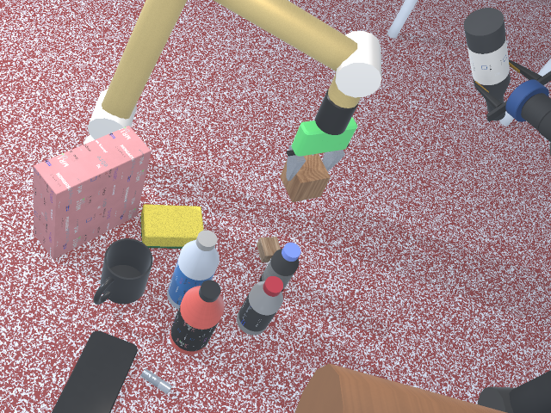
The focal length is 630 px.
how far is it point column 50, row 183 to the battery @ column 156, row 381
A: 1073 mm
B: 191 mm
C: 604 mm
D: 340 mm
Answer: D
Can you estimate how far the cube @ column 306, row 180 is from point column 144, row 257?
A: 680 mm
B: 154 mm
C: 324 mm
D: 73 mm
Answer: C
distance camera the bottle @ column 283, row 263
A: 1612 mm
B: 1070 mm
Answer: B
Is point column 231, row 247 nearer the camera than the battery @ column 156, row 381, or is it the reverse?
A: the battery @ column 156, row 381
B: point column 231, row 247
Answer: A
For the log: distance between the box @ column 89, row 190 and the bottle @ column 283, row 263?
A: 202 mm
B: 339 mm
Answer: B
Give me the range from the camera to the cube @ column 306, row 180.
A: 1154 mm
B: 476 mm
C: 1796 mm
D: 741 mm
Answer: A
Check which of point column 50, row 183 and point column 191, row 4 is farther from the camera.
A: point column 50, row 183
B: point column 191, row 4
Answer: B
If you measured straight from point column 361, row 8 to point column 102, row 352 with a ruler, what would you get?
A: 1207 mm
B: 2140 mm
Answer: A
